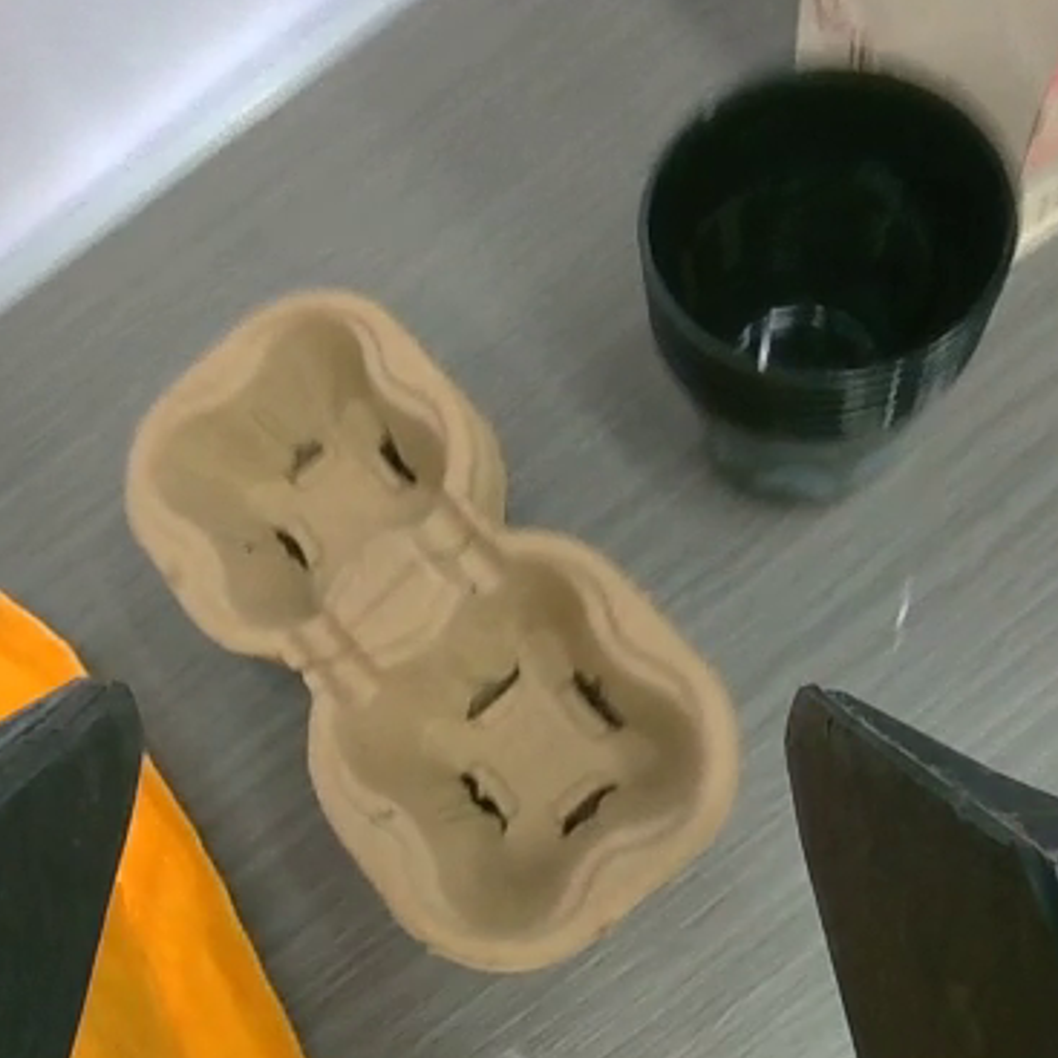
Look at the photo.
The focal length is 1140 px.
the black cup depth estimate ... 32.9 centimetres
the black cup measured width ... 9.3 centimetres
